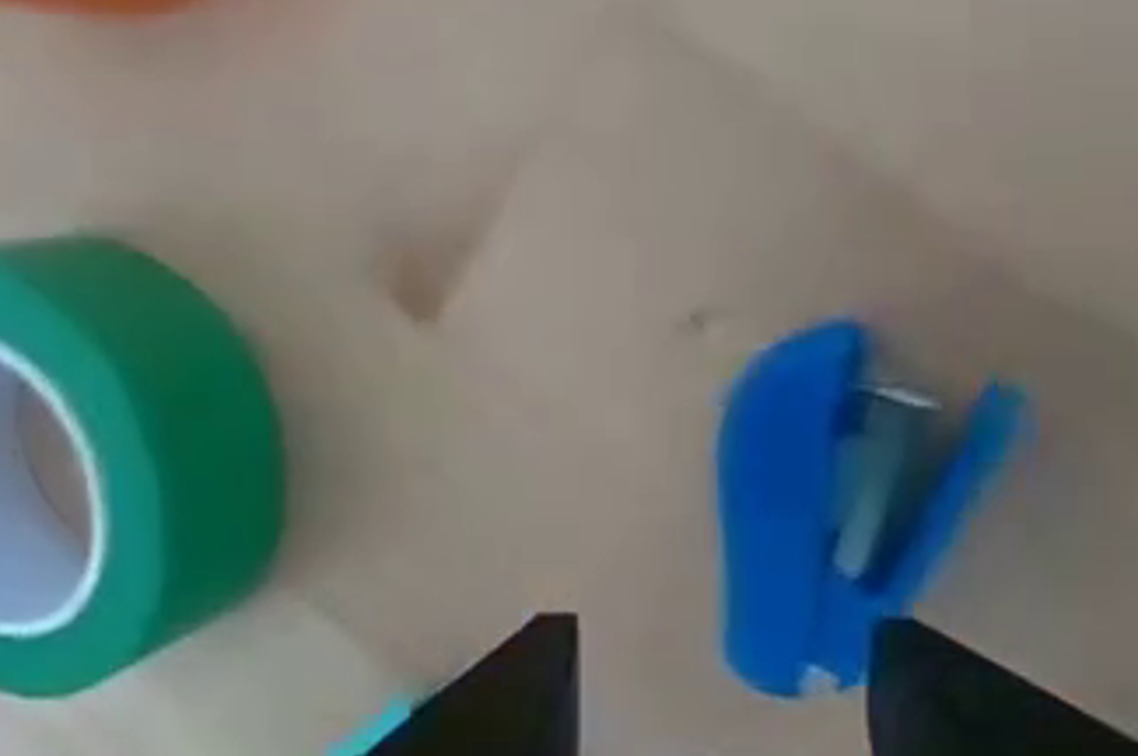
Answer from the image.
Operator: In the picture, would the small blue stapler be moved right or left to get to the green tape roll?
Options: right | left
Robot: left
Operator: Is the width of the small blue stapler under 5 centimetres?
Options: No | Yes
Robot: Yes
